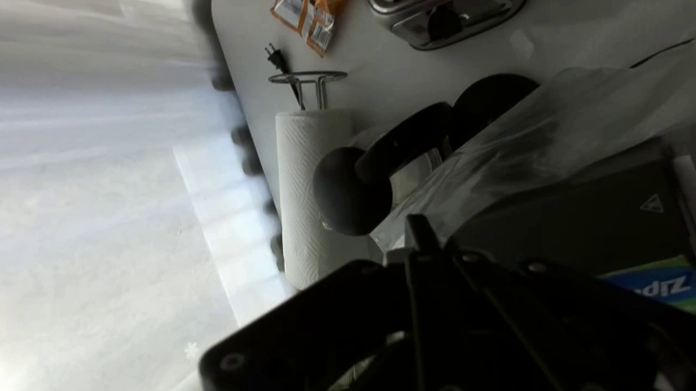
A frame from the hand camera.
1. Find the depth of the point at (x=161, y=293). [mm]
600 mm, roughly.
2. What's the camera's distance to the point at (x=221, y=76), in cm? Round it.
Close to 81 cm.
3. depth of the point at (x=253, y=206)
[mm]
798 mm.
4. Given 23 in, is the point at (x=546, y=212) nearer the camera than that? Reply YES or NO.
YES
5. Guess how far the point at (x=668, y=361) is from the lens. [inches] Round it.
Roughly 4 in.
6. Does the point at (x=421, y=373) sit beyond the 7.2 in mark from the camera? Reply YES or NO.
NO
